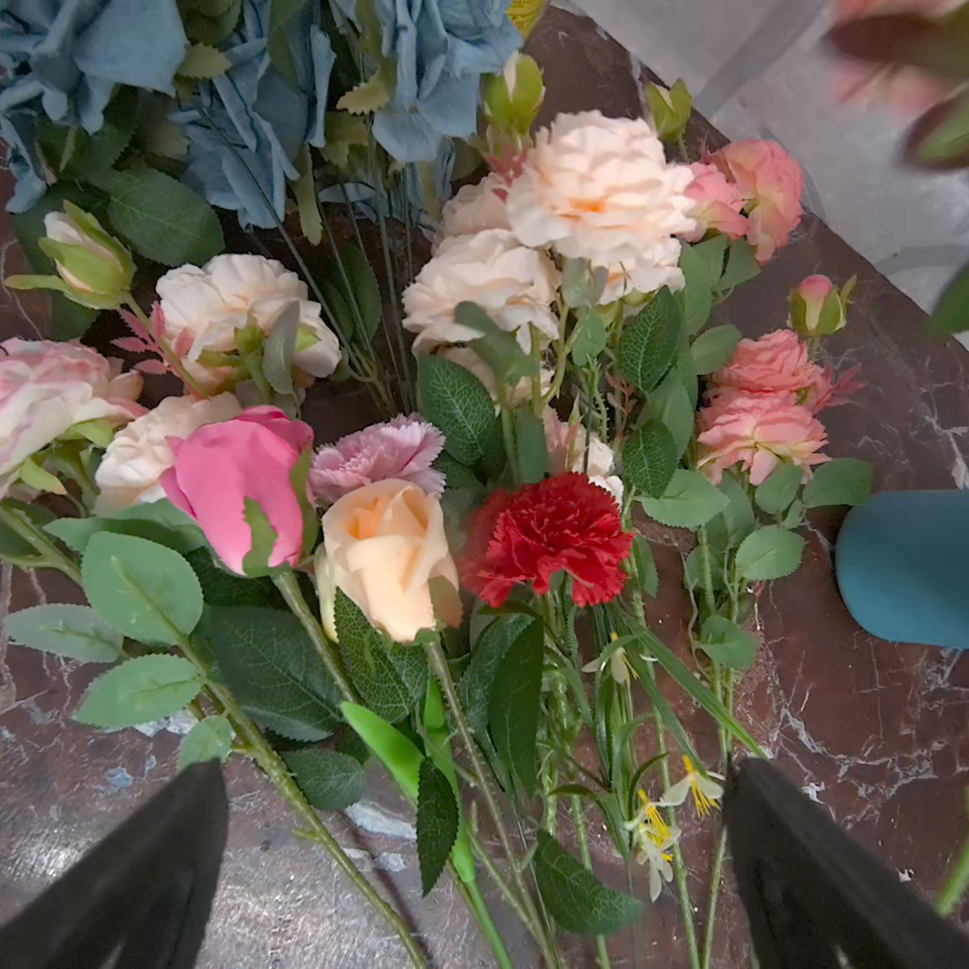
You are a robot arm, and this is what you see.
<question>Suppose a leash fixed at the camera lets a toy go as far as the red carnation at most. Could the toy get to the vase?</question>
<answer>no</answer>
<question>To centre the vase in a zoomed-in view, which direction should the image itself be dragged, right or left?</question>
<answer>left</answer>
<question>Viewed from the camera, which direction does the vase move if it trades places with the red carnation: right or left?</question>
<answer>left</answer>
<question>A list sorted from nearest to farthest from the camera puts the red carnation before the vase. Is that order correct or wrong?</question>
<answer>correct</answer>
